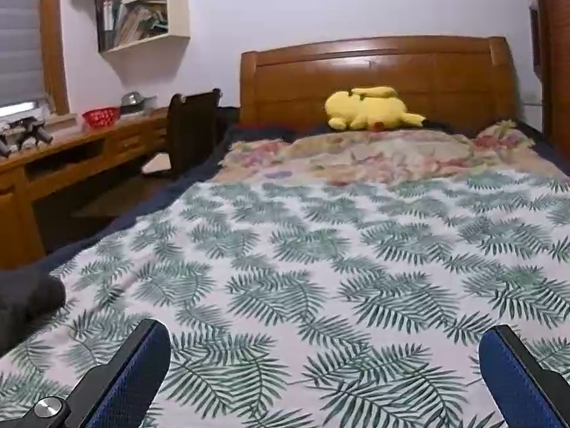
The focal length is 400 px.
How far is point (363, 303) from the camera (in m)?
0.61
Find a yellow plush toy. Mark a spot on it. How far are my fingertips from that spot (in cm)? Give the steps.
Where the fingertips would meet: at (328, 323), depth ~ 12.9 cm
Yellow plush toy: at (376, 107), depth ~ 182.5 cm
Ahead = object depth - fingertip depth = 182.5 - 12.9 = 169.6 cm
Right of the fingertips ~ 24.1 cm
Down from the fingertips ~ -52.5 cm
Distance = sqrt(ahead**2 + right**2 + down**2) = sqrt(169.6**2 + 24.1**2 + (-52.5)**2) = 179.2 cm
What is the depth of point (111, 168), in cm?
175.7
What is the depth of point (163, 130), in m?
2.12
